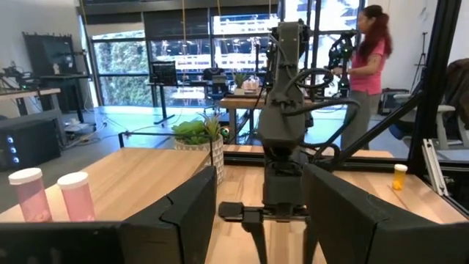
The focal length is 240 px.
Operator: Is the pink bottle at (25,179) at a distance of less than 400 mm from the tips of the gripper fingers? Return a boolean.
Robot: true
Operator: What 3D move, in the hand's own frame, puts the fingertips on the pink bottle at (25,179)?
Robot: 233 mm left; 73 mm down; 118 mm forward
